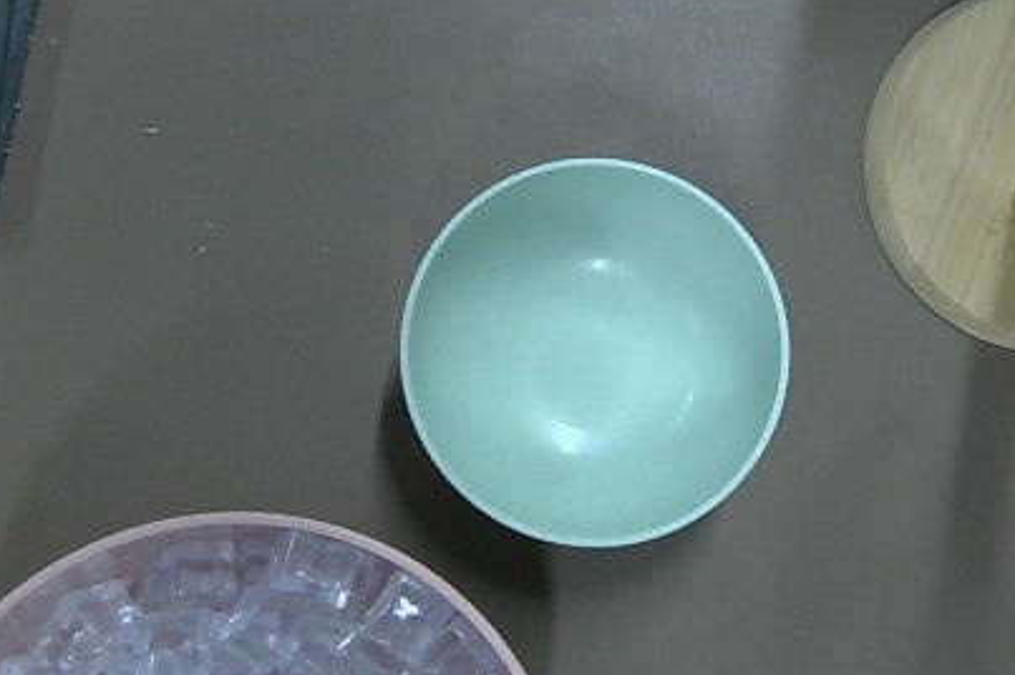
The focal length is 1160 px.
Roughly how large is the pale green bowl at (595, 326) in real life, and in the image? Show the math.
Physical size ≈ 13.4 cm
Edge pixels: (594, 159), (594, 545)
Apparent size = 545 - 159 = 386 px
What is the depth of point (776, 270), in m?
0.467
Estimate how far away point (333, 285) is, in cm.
44.8
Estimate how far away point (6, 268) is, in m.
0.436
